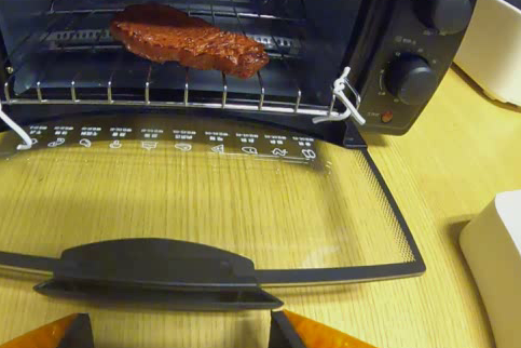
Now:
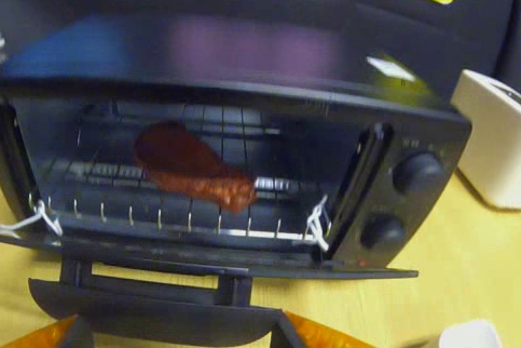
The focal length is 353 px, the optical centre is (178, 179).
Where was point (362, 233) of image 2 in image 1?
[386, 74]
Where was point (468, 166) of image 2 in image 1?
[467, 61]
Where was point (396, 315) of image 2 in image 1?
[430, 188]
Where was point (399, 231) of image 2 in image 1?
[427, 69]
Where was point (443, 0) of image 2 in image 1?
out of view
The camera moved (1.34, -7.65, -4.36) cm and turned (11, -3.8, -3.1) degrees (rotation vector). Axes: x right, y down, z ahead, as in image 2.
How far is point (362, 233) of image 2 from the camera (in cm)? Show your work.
Match in image 1: (386, 74)
Lens distortion: too large to triangulate
Depth ≈ 23.6 cm
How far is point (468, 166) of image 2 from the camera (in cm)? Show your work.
Match in image 1: (467, 61)
Lens distortion: too large to triangulate
Depth ≈ 40.0 cm
